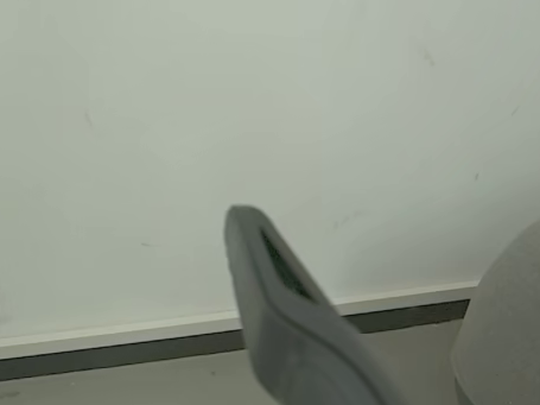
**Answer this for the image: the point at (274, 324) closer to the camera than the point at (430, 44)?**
yes

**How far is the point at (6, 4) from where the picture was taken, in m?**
0.534

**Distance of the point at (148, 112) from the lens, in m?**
0.658

